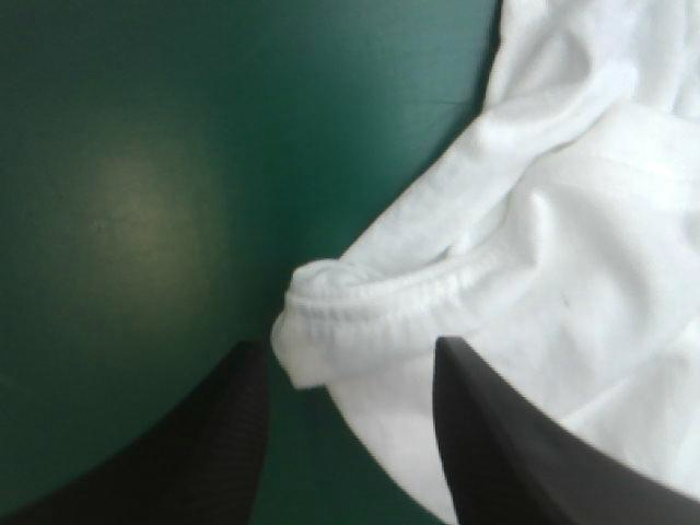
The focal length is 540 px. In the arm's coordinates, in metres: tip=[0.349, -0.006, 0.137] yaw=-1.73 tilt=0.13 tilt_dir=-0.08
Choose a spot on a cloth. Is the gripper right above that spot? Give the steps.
Cloth: at (543, 245)
Going straight down, the gripper lands at: (351, 311)
Gap right in the picture ≈ 0.057 m
Gap up in the picture ≈ 0.017 m
Picture right, in the arm's axes = (cos(yaw), sin(yaw)) = (cos(-1.73), sin(-1.73)) = (-0.159, -0.987)
Picture up, in the arm's axes = (-sin(yaw), cos(yaw)) = (0.987, -0.159)
Move = gap right × picture right + gap up × picture up = 0.057 × (-0.159, -0.987) + 0.017 × (0.987, -0.159) = (0.008, -0.059) m
Goal = tip + move = (0.349, -0.006) + (0.008, -0.059) = (0.357, -0.065) m
Length of the move = √(0.008² + (-0.059)²) = 0.060 m
Lined up (within 0.02 m)? 0.060 ≥ 0.02, so no
